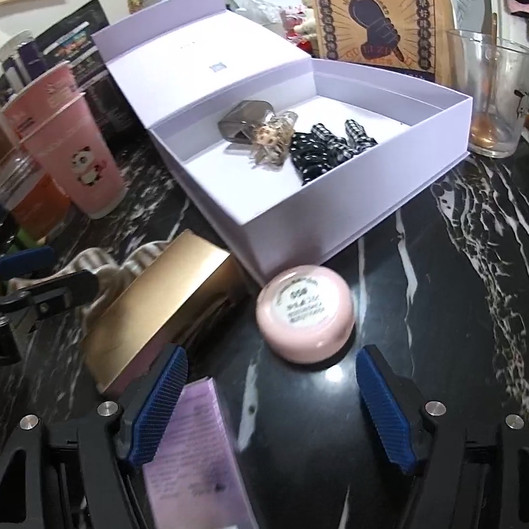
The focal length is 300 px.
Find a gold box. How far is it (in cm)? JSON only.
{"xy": [160, 313], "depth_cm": 13.9}
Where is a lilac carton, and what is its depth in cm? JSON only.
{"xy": [201, 464], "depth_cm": 11.1}
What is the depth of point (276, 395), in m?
0.140
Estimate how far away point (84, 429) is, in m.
0.061
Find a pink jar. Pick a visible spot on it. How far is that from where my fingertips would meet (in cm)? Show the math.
Where the fingertips would meet: pixel (274, 349), depth ≈ 12.9 cm
Pink jar: pixel (304, 313), depth ≈ 14.0 cm
Forward = object depth - fingertip depth = 14.0 - 12.9 = 1.1 cm
Right of the fingertips ≈ 1.5 cm
Down from the fingertips ≈ -1.5 cm
Straight-line distance = √(forward² + right² + down²) = √(1.1² + 1.5² + (-1.5)²) = 2.4 cm
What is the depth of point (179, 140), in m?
0.294
